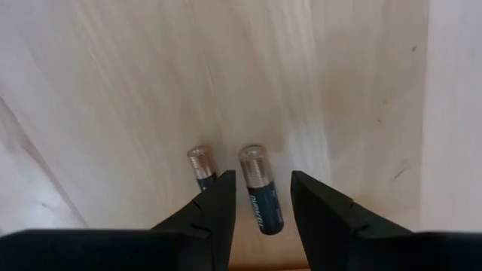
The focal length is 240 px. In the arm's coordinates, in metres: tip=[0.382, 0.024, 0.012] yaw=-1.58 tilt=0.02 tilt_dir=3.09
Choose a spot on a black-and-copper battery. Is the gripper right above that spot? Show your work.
Black-and-copper battery: pixel (253, 157)
Where the gripper would land: (264, 168)
Offset right in the image ≈ -0.005 m
Offset up in the image ≈ 0.005 m
Image right, in the arm's axes = (cos(yaw), sin(yaw)) = (cos(-1.58), sin(-1.58)) = (-0.009, -1.000)
Image up, in the arm's axes = (-sin(yaw), cos(yaw)) = (1.000, -0.009)
Move = offset right * image right + offset up * image up = -0.005 * (-0.009, -1.000) + 0.005 * (1.000, -0.009) = (0.005, 0.005) m
Target = tip + move = (0.382, 0.024) + (0.005, 0.005) = (0.387, 0.029) m
Distance to move = sqrt(0.005^2 + 0.005^2) = 0.007 m
Lined up (within 0.02 m)? 0.007 < 0.02, so yes
